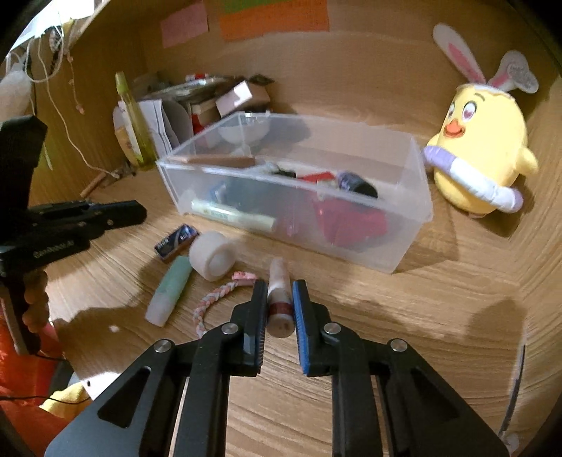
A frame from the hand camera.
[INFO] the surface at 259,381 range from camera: 12 cm
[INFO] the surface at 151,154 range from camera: 37 cm
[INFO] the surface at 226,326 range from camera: 8 cm
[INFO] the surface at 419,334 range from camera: 13 cm
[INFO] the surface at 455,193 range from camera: 19 cm
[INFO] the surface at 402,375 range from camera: 5 cm
